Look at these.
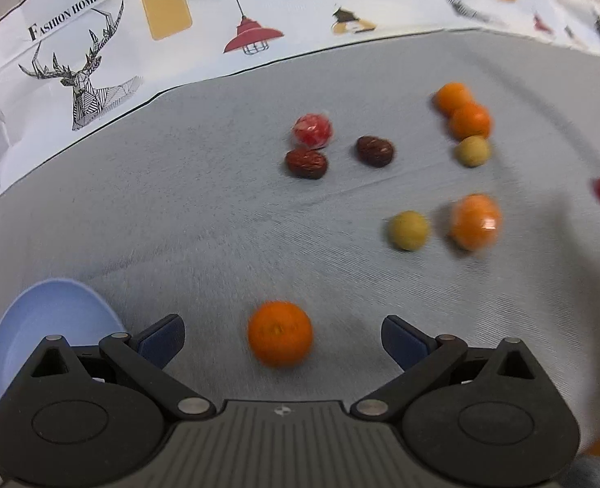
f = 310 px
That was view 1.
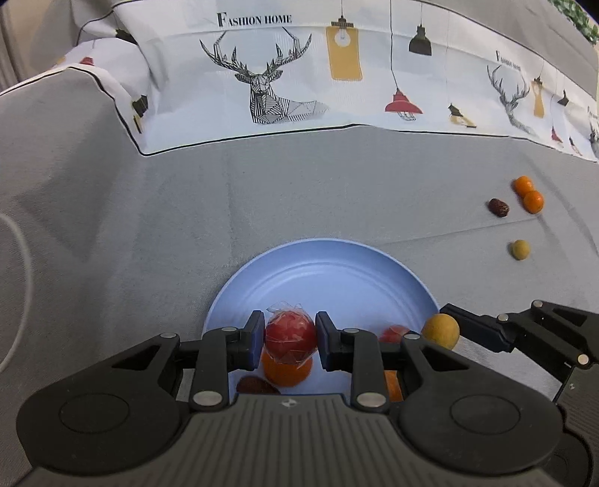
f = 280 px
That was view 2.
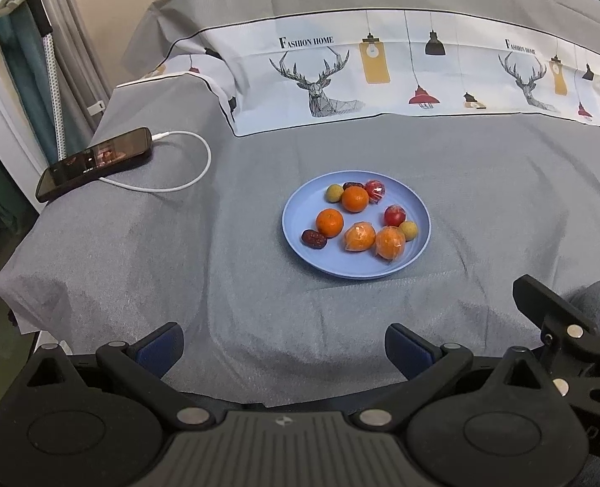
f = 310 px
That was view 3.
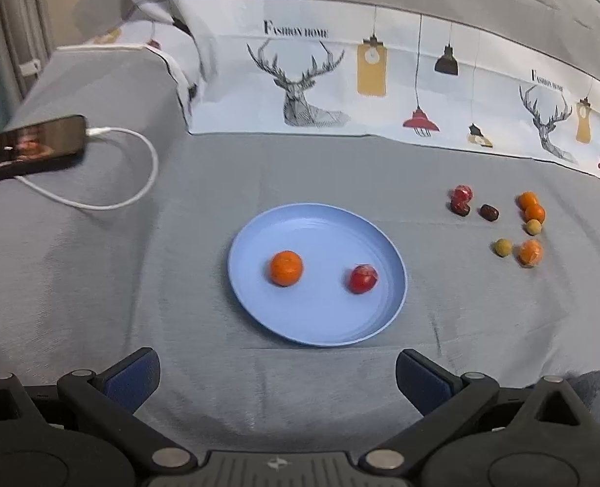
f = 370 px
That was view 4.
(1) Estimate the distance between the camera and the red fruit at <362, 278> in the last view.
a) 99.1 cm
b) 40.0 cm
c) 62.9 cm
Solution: b) 40.0 cm
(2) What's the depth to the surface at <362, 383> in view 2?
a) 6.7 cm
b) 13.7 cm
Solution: a) 6.7 cm
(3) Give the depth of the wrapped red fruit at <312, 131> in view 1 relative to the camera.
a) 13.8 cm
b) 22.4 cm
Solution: b) 22.4 cm
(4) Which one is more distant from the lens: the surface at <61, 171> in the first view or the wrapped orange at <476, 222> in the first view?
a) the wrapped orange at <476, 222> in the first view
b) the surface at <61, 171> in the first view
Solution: b) the surface at <61, 171> in the first view
